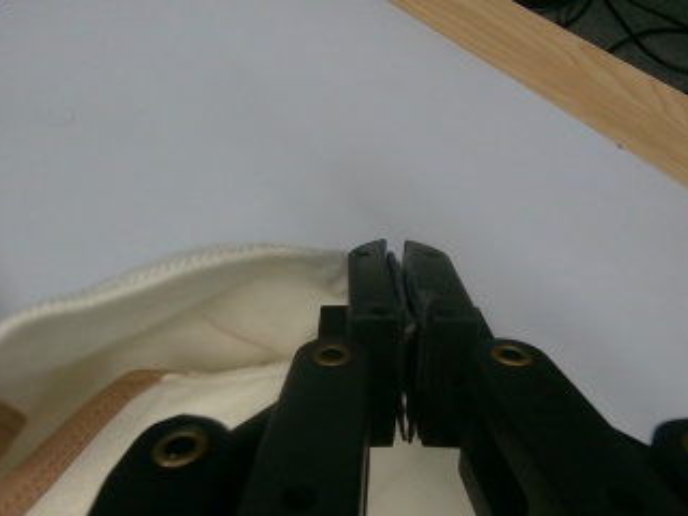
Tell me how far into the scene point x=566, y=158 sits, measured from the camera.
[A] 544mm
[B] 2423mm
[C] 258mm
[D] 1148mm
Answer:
C
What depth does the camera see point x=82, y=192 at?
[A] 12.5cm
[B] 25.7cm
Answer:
B
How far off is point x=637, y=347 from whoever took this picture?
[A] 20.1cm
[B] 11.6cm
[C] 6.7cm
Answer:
A
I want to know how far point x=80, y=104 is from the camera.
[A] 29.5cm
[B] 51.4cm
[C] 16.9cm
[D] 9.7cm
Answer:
A
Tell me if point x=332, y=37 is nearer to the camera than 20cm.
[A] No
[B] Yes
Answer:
A
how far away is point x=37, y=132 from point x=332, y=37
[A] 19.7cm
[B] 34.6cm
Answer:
A
